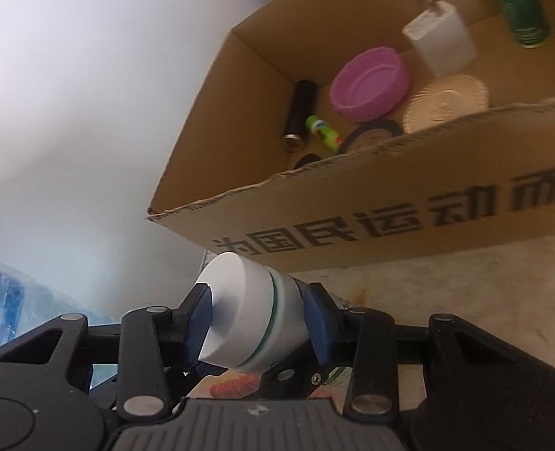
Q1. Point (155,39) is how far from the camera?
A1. Around 97.4 centimeters.

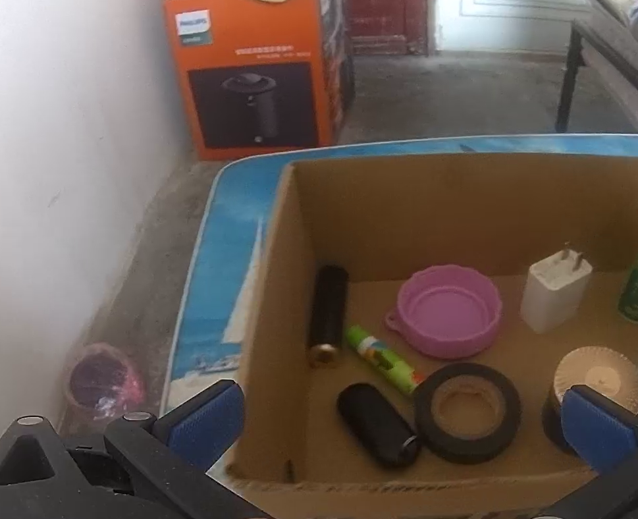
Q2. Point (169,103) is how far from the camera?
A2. Around 136.7 centimeters.

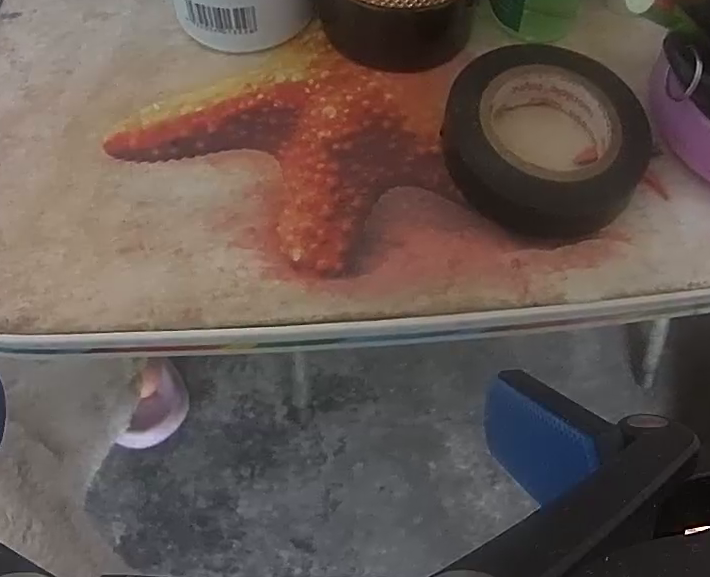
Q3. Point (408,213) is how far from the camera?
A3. Around 22.0 centimeters.

